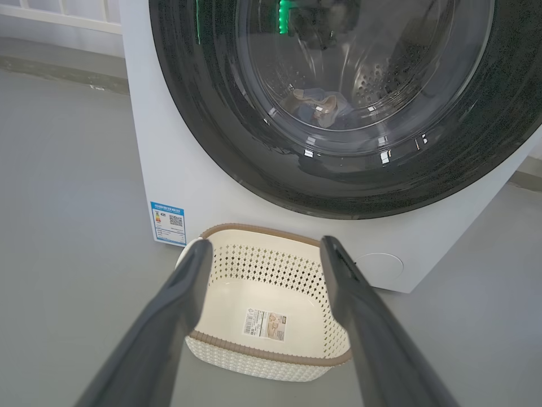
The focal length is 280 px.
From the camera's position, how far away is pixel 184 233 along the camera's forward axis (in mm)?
559

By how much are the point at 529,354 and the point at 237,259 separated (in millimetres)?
628

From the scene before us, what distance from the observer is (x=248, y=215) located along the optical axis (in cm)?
50.6

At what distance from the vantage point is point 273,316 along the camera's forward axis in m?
0.521

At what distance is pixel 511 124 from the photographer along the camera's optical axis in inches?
12.11

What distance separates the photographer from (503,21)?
263 millimetres

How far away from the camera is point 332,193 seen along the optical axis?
406mm

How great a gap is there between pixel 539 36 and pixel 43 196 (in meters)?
0.896

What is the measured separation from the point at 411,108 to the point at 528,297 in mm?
658

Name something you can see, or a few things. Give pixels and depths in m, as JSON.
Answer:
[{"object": "clothes", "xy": [320, 107], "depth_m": 0.381}]

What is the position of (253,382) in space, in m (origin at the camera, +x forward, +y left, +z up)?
(0.434, 0.027, -0.282)

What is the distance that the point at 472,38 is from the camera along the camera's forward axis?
28.7cm

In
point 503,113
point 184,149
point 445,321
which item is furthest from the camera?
point 445,321

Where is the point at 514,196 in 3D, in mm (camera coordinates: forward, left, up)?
(1041, -956, 25)

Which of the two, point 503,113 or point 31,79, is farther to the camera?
point 31,79

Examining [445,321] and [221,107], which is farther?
[445,321]

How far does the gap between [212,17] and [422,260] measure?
529mm

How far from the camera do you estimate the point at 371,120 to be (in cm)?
37.8
